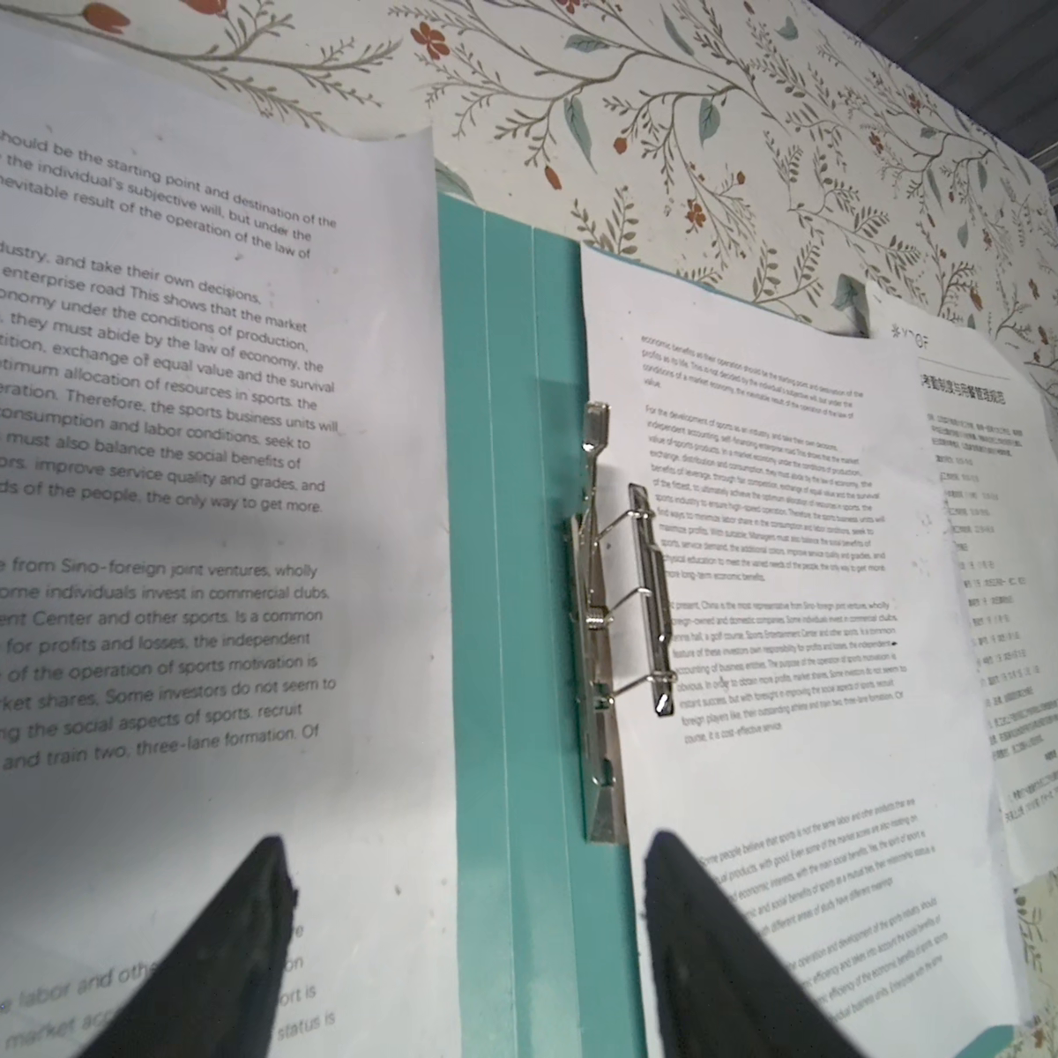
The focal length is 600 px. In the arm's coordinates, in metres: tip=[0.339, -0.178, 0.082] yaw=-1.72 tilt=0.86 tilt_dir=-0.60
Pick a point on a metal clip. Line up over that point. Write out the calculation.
Metal clip: pixel (591, 600)
Spot straight below the gripper: (339, 815)
Gap right in the picture: about 0.079 m
Gap up in the picture: about 0.056 m
Picture right, in the arm's axes = (cos(yaw), sin(yaw)) = (cos(-1.72), sin(-1.72)) = (-0.149, -0.989)
Picture up, in the arm's axes = (-sin(yaw), cos(yaw)) = (0.989, -0.149)
Move = gap right * picture right + gap up * picture up = 0.079 * (-0.149, -0.989) + 0.056 * (0.989, -0.149) = (0.044, -0.086) m
Goal = tip + move = (0.339, -0.178) + (0.044, -0.086) = (0.383, -0.264) m
Distance to move = sqrt(0.044^2 + (-0.086)^2) = 0.097 m
Already lined up (within 0.02 m)? 0.097 >= 0.02, so no
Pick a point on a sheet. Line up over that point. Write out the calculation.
Sheet: pixel (33, 457)
Spot straight below the gripper: (339, 815)
Gap right in the picture: about -0.076 m
Gap up in the picture: about 0.076 m
Picture right, in the arm's axes = (cos(yaw), sin(yaw)) = (cos(-1.72), sin(-1.72)) = (-0.149, -0.989)
Picture up, in the arm's axes = (-sin(yaw), cos(yaw)) = (0.989, -0.149)
Move = gap right * picture right + gap up * picture up = -0.076 * (-0.149, -0.989) + 0.076 * (0.989, -0.149) = (0.086, 0.064) m
Goal = tip + move = (0.339, -0.178) + (0.086, 0.064) = (0.425, -0.114) m
Distance to move = sqrt(0.086^2 + 0.064^2) = 0.107 m
Already lined up (within 0.02 m)? 0.107 >= 0.02, so no
